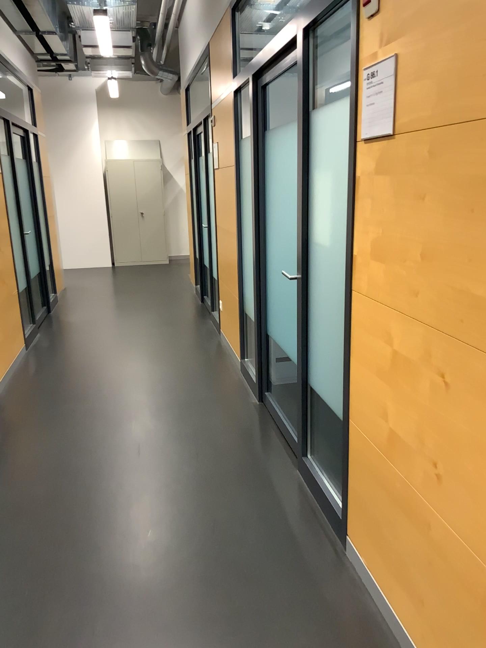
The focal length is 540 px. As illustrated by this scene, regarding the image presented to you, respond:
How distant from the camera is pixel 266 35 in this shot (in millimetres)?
3842

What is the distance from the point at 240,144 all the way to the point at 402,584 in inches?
103

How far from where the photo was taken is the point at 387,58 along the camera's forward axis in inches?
60.4

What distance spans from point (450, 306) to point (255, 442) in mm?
1997

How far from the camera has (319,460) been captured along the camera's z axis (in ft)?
9.42

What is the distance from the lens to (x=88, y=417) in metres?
3.48

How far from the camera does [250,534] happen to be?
2.30 meters

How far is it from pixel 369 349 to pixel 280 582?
954 mm

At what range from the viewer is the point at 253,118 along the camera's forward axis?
319 centimetres

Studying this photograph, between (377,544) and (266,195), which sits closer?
(377,544)

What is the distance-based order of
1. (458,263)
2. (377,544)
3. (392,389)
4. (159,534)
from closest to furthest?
(458,263) < (392,389) < (377,544) < (159,534)

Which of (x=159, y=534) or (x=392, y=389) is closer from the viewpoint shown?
(x=392, y=389)

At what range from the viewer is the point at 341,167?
2006 mm

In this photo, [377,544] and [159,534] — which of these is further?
[159,534]

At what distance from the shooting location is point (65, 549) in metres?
2.23

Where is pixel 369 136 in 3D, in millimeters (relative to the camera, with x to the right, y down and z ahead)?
(396, -559, 1667)

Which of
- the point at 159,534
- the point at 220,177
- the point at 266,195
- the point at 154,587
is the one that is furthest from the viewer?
the point at 220,177

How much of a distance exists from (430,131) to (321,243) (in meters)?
0.89

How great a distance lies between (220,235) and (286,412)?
1.95m

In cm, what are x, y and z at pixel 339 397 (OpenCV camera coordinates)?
(40, 33, 220)

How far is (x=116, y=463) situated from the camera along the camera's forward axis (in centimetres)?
290

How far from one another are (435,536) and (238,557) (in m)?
0.96

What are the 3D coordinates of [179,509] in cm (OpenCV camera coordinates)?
(-29, 89, 249)
